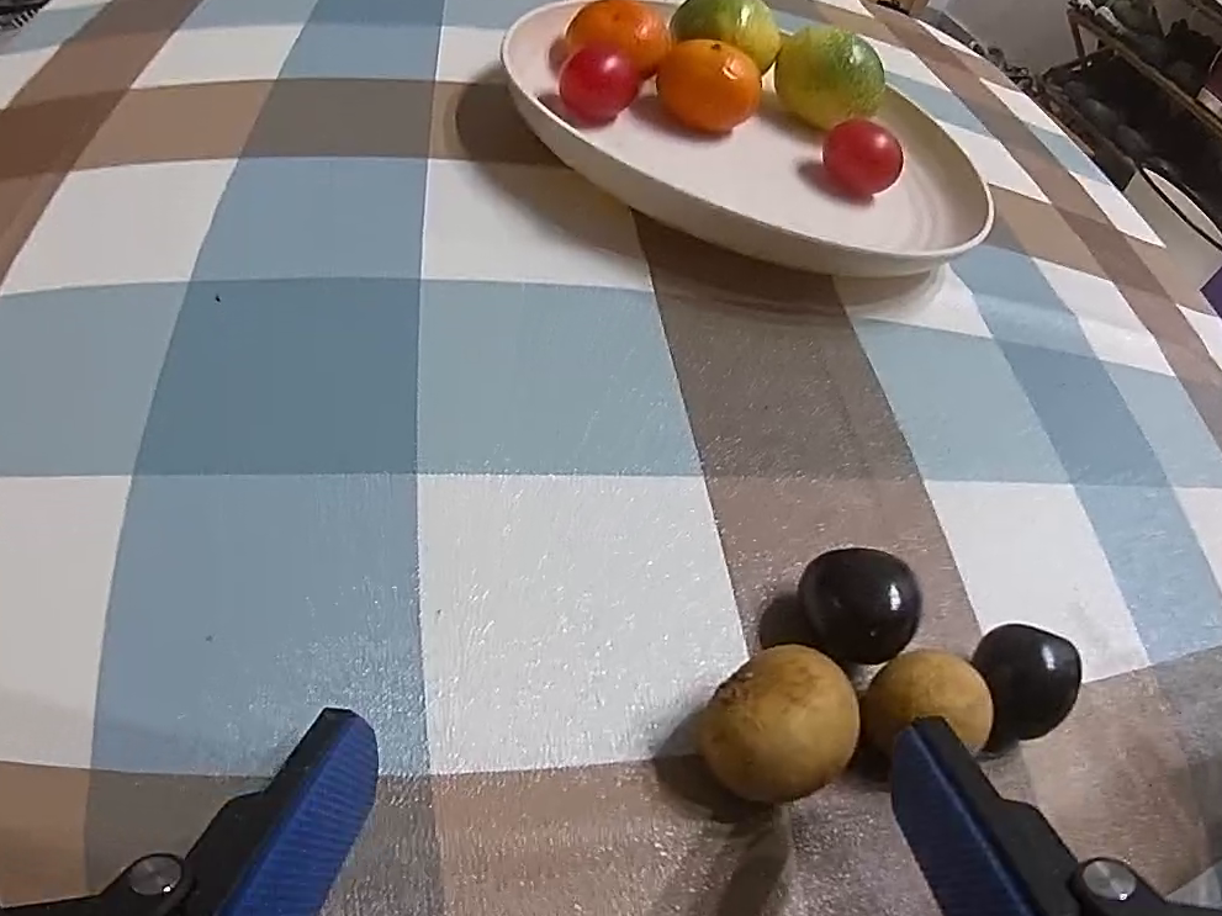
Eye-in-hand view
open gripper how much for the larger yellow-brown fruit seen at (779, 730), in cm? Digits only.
2.9
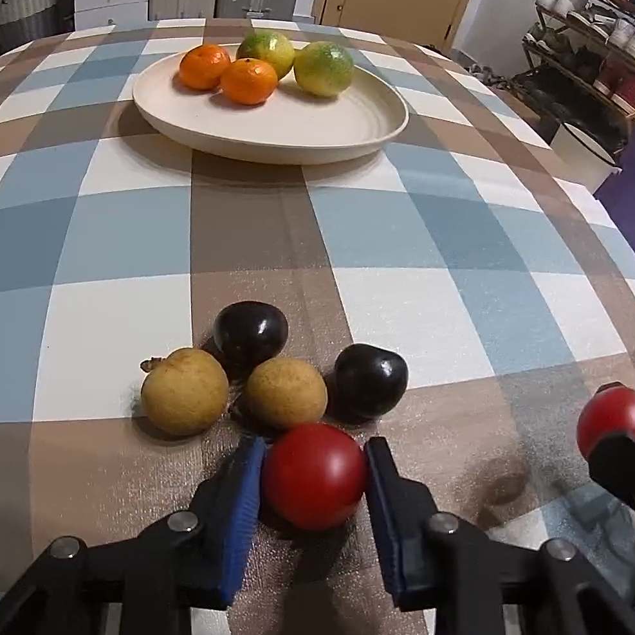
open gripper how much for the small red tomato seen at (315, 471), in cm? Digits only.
3.0
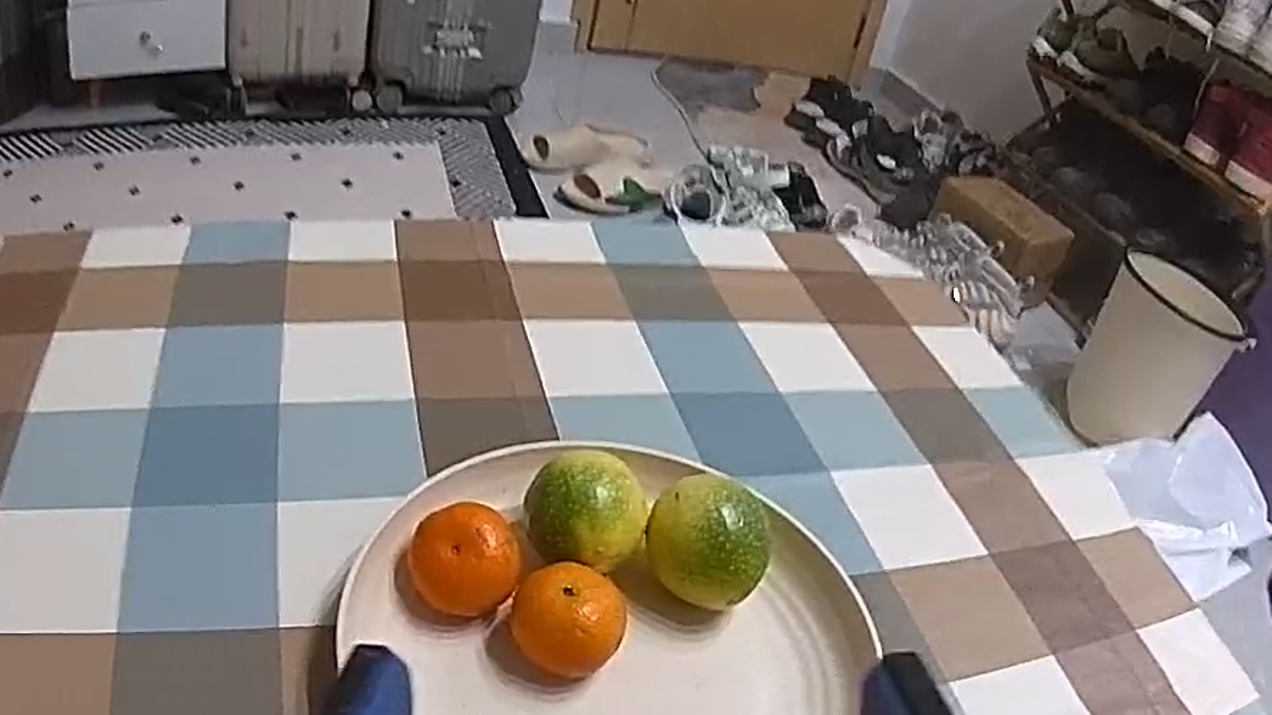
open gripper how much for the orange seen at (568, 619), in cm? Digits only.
4.0
